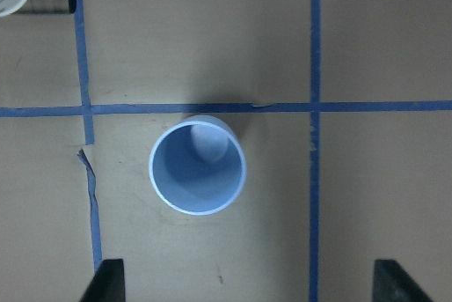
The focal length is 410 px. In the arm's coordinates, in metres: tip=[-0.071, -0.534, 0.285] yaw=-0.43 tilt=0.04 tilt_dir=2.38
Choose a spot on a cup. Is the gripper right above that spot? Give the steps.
Cup: at (197, 159)
Where the gripper would land: (238, 169)
Gap right in the image ~ -0.043 m
Gap up in the image ~ -0.011 m (measured parallel to the ground, though from here the point appears above the landing spot)
Image right, in the arm's axes = (cos(yaw), sin(yaw)) = (cos(-0.43), sin(-0.43)) = (0.909, -0.417)
Image up, in the arm's axes = (-sin(yaw), cos(yaw)) = (0.417, 0.909)
Move = gap right * image right + gap up * image up = -0.043 * (0.909, -0.417) + (-0.011) * (0.417, 0.909) = (-0.044, 0.008) m
Goal = tip + move = (-0.071, -0.534) + (-0.044, 0.008) = (-0.115, -0.526) m
Length of the move = sqrt((-0.044)**2 + 0.008**2) = 0.045 m
Lined up (within 0.02 m)? 0.045 >= 0.02, so no
